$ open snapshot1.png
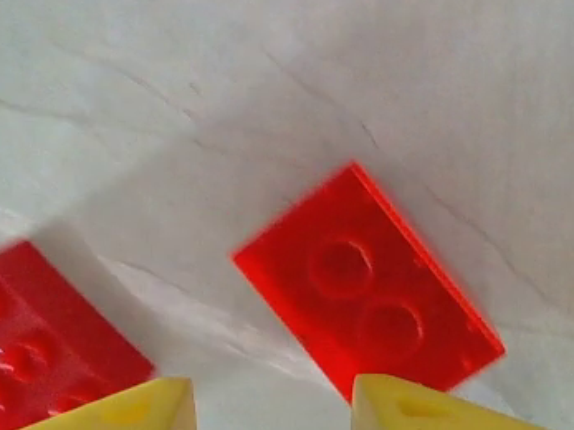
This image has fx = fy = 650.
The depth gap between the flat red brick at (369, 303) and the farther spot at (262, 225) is 2.2 centimeters.
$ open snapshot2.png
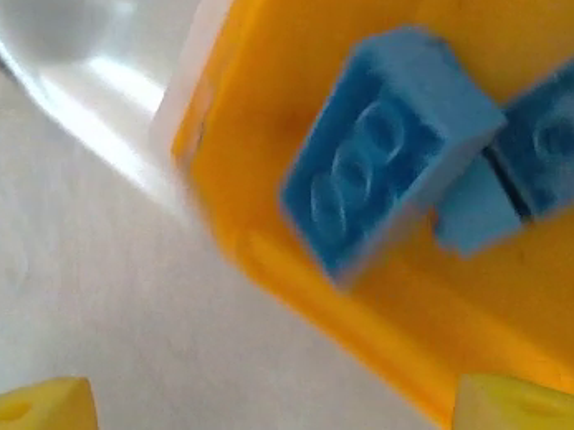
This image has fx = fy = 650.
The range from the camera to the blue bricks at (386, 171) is 15.7 centimeters.
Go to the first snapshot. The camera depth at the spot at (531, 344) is 15.1 centimeters.
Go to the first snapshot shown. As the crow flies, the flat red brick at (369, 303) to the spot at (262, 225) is 3.4 centimeters.
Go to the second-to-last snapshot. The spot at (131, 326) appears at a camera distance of 16.3 centimeters.
